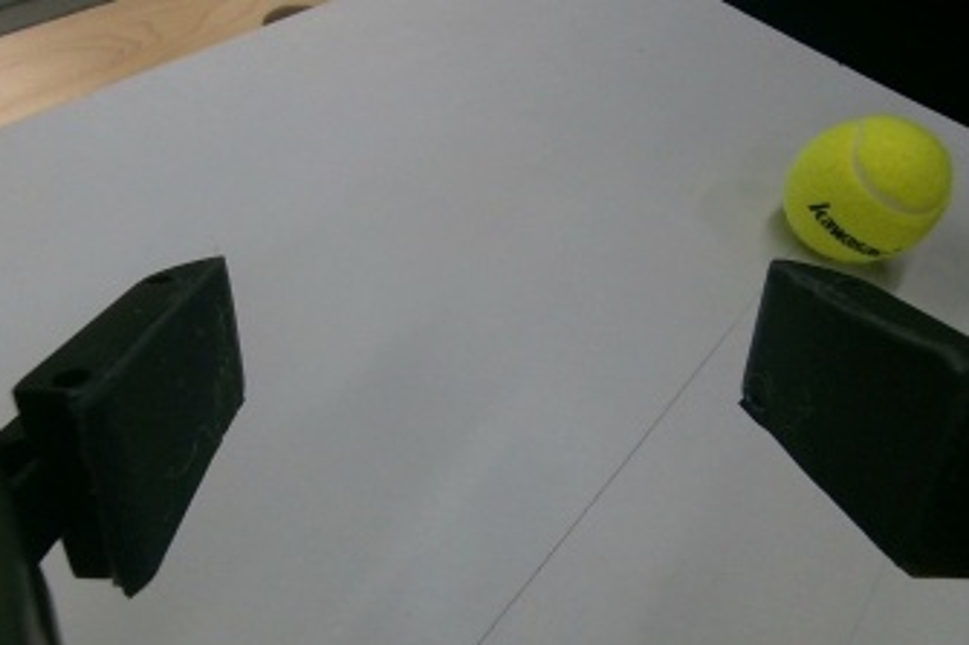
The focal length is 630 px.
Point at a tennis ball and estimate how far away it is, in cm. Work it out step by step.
Position in the image: (869, 180)
Edge pixels: (867, 120), (867, 261)
Apparent span = 261 - 120 = 141 px
Real span ≈ 6.3 cm
Depth = focal length × real span / apparent span = 630 × 6.3 / 141 = 28.1 cm
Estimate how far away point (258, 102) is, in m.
0.316
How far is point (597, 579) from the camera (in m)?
0.207
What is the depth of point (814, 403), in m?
0.073
